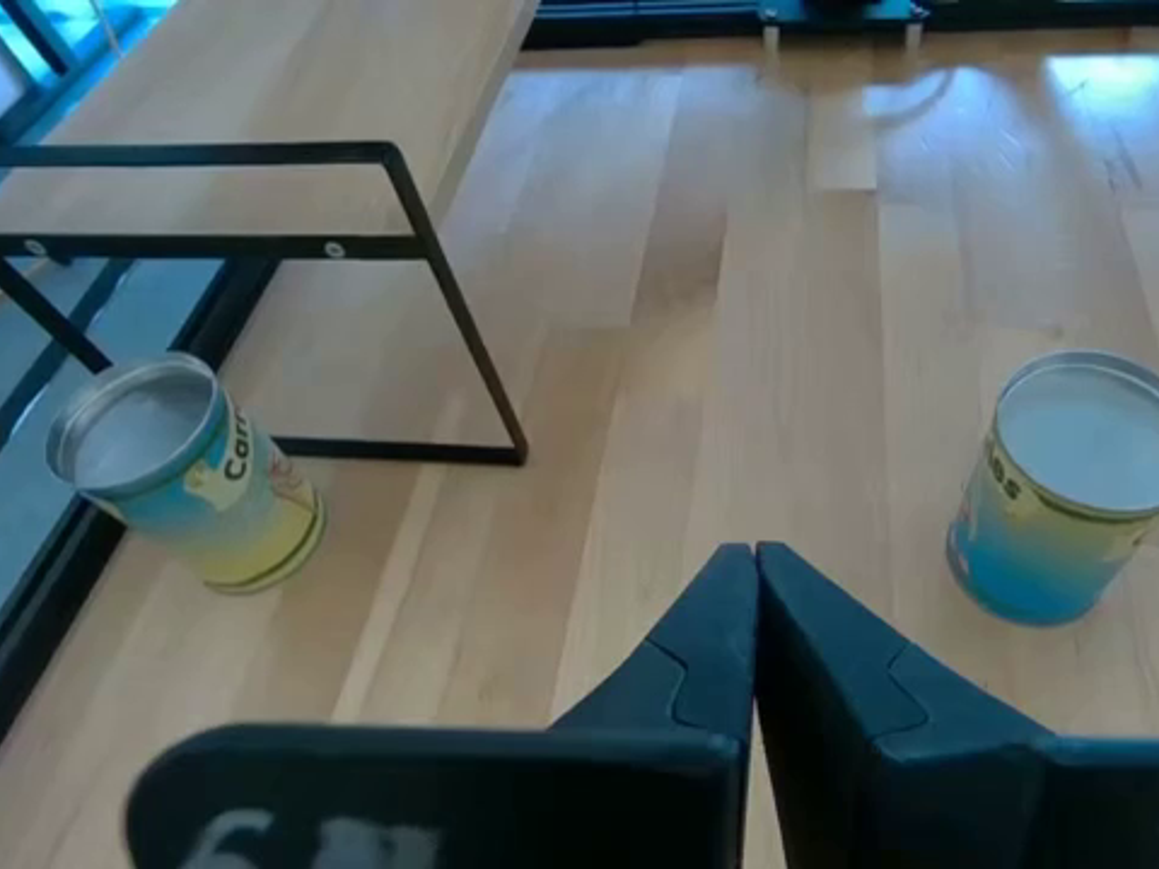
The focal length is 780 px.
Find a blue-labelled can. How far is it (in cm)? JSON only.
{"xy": [1090, 462], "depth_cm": 26.3}
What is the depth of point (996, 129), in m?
0.52
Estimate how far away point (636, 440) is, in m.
0.40
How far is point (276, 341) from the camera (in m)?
0.47
